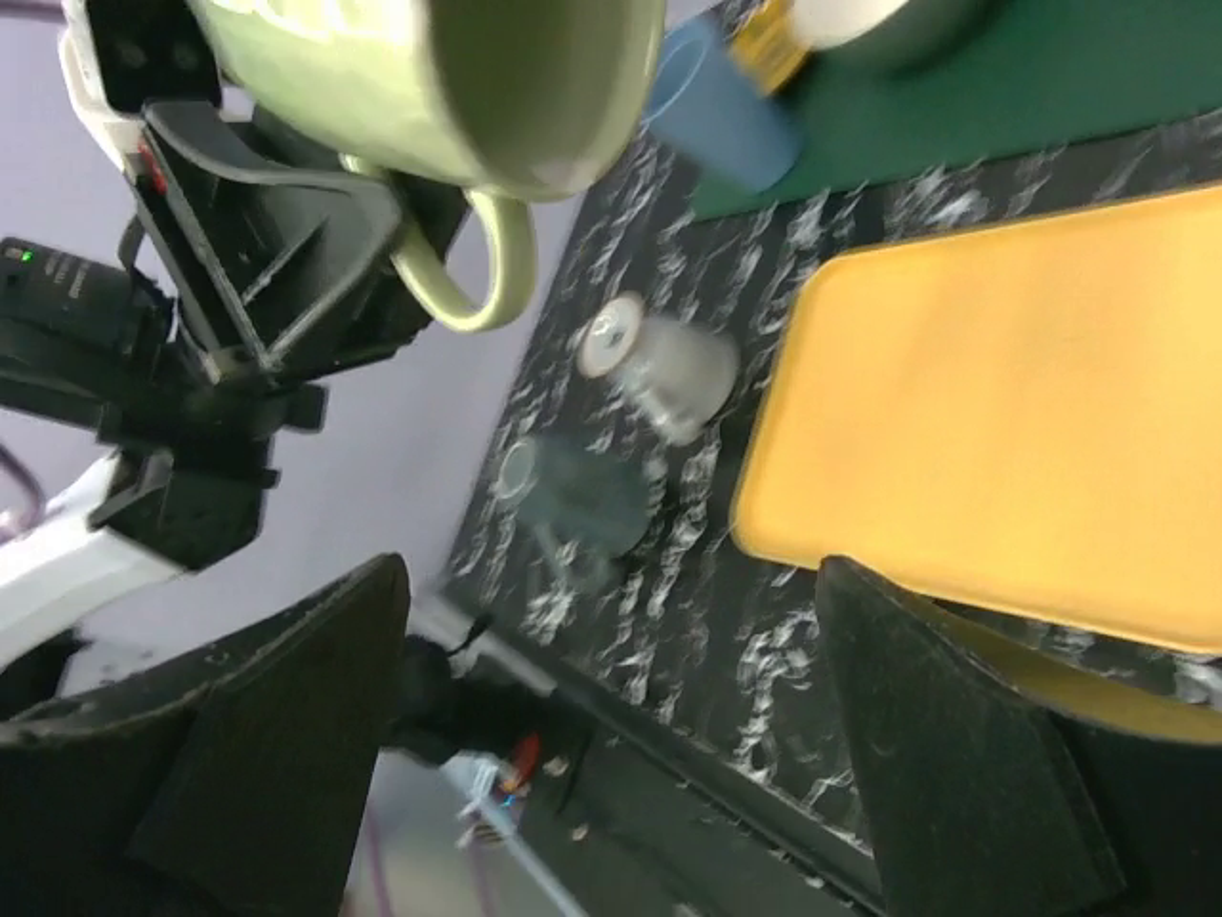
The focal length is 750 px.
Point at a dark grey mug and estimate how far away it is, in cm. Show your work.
Location: (579, 495)
Edges: (504, 456), (633, 548)
Apparent size = sqrt((633 - 504)^2 + (548 - 456)^2) = 158 px
True size: about 12.9 cm
Depth = focal length * true size / apparent size = 750 * 12.9 / 158 = 61.2 cm
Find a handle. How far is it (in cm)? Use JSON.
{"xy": [506, 220], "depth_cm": 19.2}
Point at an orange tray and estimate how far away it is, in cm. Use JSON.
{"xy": [990, 425], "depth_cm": 41.2}
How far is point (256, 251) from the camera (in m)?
0.25
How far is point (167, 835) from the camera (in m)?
0.07
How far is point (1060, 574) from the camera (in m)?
0.36
